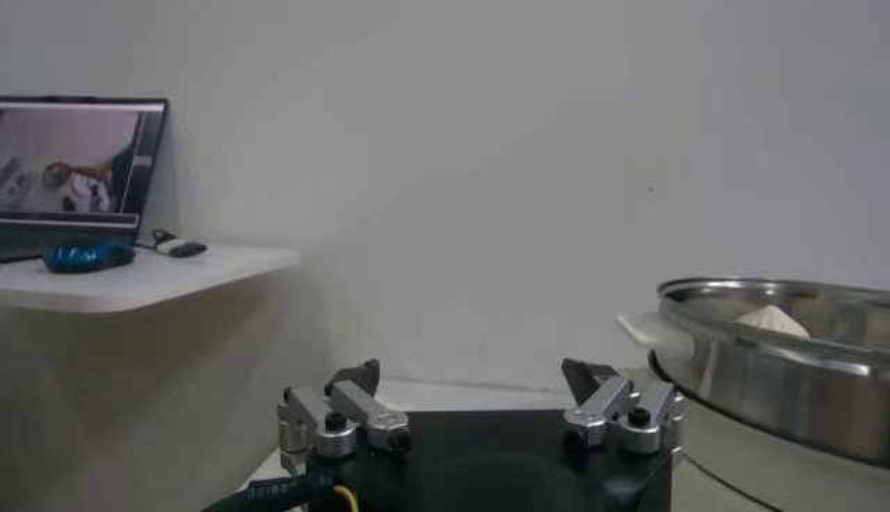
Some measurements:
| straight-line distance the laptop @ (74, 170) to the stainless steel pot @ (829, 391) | 0.956 m |
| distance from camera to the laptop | 0.713 m |
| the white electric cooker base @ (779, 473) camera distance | 0.316 m |
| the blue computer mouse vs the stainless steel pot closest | the stainless steel pot |
